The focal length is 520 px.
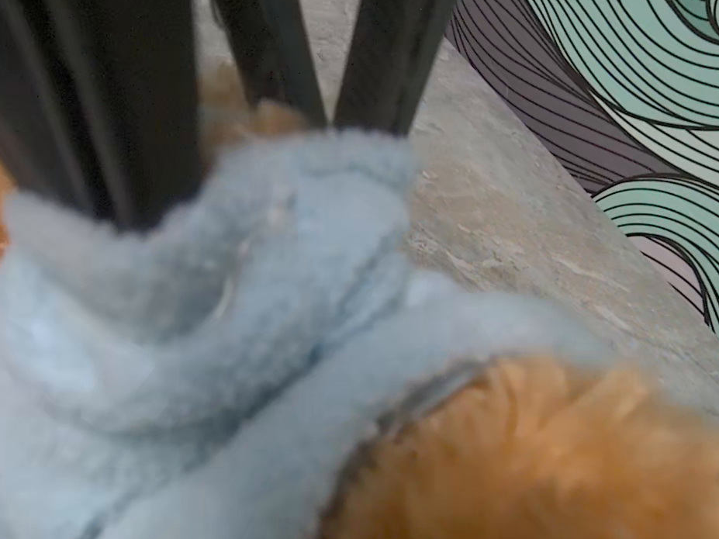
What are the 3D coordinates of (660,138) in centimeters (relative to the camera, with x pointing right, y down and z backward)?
(28.2, -11.2, -55.3)

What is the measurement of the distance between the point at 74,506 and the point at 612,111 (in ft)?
2.033

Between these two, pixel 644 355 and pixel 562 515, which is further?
pixel 644 355

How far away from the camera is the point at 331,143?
0.062 meters

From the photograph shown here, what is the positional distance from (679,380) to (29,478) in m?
0.441

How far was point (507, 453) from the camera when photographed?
0.051 m

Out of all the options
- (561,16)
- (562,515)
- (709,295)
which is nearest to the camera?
(562,515)

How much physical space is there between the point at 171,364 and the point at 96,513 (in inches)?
0.85

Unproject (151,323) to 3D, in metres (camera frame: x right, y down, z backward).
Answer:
(-0.021, 0.005, -0.050)

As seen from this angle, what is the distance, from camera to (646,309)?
45.2cm

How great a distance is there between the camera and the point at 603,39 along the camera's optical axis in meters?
0.585

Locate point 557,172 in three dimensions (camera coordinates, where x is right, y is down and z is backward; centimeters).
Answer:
(18.8, -8.4, -54.9)

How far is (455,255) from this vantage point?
371mm

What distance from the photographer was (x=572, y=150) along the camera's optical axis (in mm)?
606

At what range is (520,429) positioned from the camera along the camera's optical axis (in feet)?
0.173

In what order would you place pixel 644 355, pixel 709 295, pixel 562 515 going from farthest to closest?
pixel 709 295, pixel 644 355, pixel 562 515

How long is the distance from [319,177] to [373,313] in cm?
1.5

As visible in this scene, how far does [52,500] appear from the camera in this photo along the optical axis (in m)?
0.057

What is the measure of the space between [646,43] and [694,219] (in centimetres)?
16.5

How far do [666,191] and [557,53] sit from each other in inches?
7.11

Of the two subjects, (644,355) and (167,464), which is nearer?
(167,464)

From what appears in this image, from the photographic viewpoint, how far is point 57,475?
0.183ft
